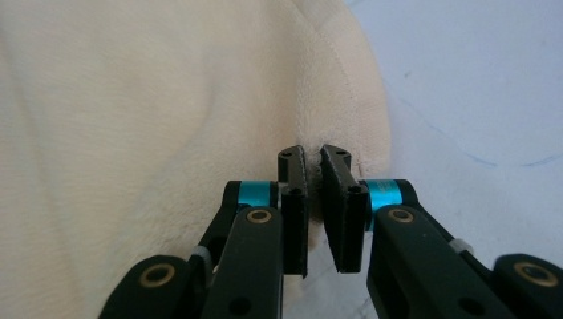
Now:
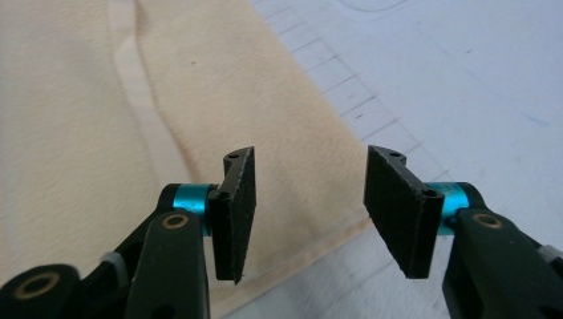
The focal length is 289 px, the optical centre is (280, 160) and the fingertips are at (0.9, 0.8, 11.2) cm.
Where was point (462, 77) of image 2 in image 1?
[398, 109]
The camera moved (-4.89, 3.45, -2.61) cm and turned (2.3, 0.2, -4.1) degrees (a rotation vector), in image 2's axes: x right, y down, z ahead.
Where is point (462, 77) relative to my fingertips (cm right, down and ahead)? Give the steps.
Same point in image 1: (398, 109)
Lens distortion: small
Corrected for the turn = (398, 109) rotated by (-2.3, -0.2, 4.1) degrees = (399, 129)
Disparity in x = 399 - 462 = -63 px
Pixels from centre = 399 - 280 = 119 px
Depth = (focal length × move right - pixels from centre × move ahead) / disparity = (289 × (-4.89) - 119 × (-2.61)) / (-63) = (-1413.21 - (-310.59)) / (-63) = -1102.62 / (-63) = 17.5 cm
Right of the camera ≈ 11.2 cm
Down from the camera ≈ -5.0 cm
Offset = (right, down, depth) - fingertips = (11.2, -5.0, 17.5) - (0.9, 0.8, 11.2) = (10.3, -5.8, 6.3) cm
Between the fingers? no
